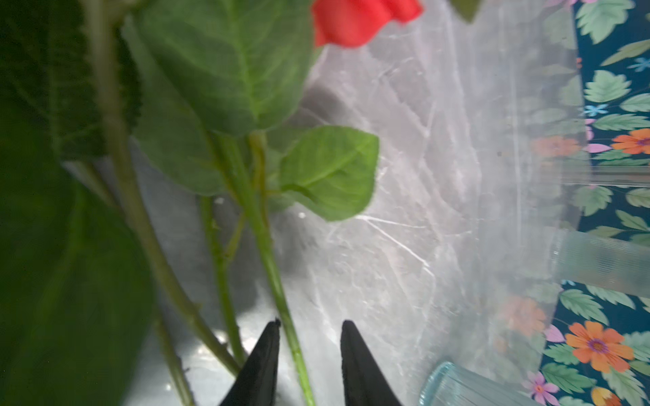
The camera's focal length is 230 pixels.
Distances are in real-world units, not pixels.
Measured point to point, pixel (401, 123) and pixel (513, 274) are 308 millimeters apart.
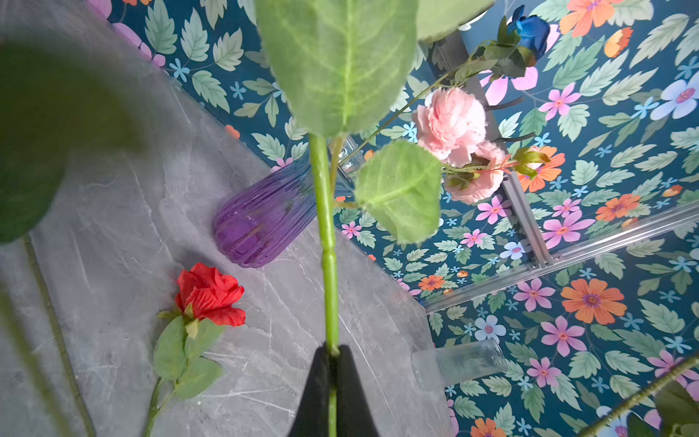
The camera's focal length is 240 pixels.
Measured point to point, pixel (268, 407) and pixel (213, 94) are 497 millimeters apart.
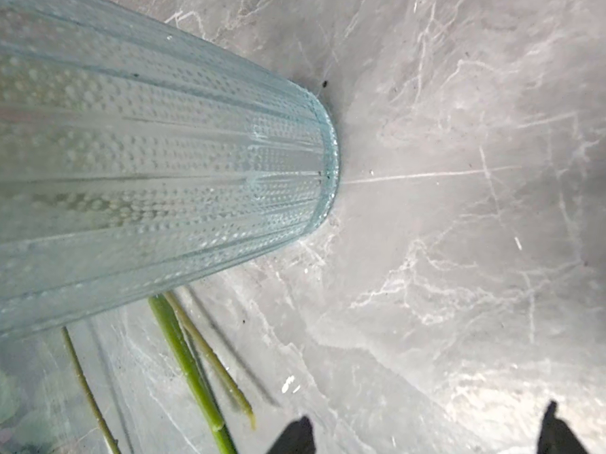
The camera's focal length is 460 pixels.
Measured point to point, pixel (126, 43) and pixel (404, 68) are 87 millimeters apart.
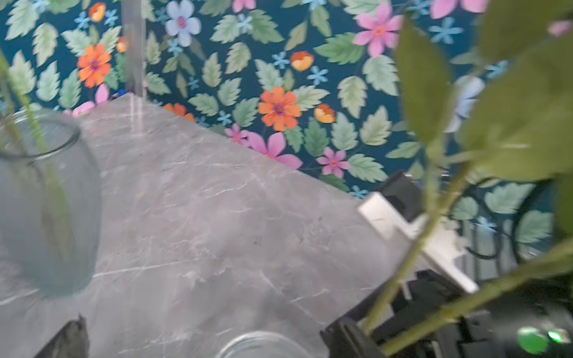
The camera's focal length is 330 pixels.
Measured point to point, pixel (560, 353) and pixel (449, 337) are 68 millimeters apart.
